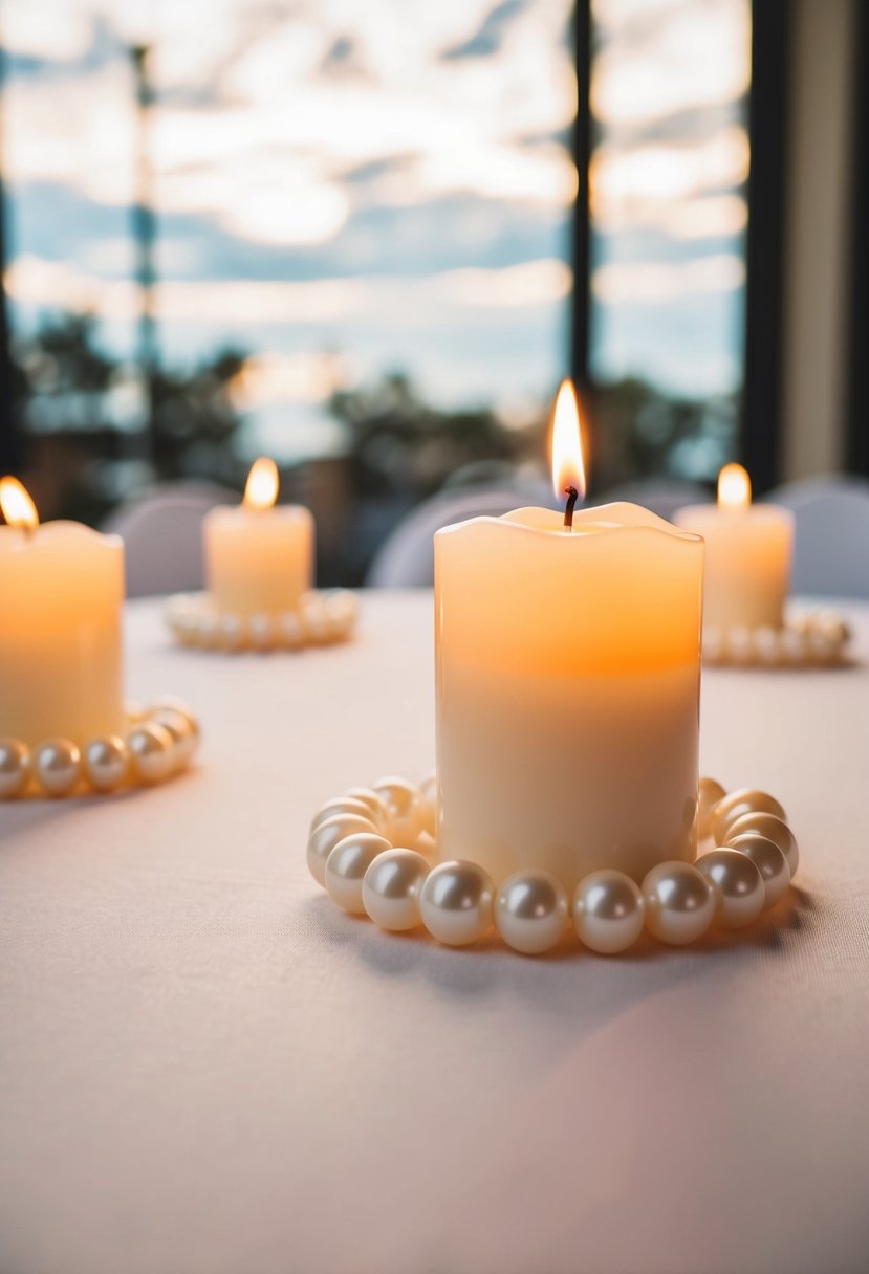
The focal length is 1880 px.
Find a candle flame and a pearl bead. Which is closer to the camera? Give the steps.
Candle flame: pixel (567, 444), depth ≈ 51.9 cm
Pearl bead: pixel (456, 902), depth ≈ 45.4 cm
Depths: 45.4 < 51.9
Closer: pearl bead
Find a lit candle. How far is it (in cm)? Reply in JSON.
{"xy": [568, 684], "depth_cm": 46.9}
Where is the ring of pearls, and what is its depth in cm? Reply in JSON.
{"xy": [533, 898], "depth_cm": 45.1}
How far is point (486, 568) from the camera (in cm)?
47.3
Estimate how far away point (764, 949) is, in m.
0.461
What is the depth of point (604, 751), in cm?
47.0
